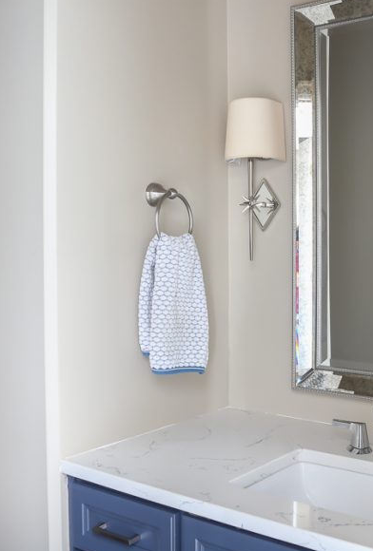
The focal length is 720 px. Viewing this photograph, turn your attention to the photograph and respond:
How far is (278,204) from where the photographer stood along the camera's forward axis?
6.64ft

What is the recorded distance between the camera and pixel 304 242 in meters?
1.96

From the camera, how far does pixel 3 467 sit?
5.87ft

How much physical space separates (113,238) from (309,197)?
0.55 meters

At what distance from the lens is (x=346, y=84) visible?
1.87 metres

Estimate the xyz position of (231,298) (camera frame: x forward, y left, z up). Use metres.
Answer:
(2.15, -0.14, -0.07)

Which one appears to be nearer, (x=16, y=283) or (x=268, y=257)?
(x=16, y=283)

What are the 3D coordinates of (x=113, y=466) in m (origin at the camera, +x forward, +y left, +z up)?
(1.60, 0.16, -0.43)

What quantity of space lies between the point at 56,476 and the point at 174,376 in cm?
45

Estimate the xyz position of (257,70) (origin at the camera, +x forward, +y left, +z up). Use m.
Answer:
(2.07, -0.20, 0.59)

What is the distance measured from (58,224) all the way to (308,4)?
0.92m

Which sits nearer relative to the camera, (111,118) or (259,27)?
(111,118)

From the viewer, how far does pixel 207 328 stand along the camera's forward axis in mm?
1951

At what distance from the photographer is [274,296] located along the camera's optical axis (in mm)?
2049

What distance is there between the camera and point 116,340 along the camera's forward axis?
5.87ft

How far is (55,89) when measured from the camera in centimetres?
161

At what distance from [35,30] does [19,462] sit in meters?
1.02

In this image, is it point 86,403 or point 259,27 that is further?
point 259,27

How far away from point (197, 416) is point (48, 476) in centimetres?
53

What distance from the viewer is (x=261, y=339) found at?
2083mm

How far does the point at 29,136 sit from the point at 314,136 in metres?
0.76
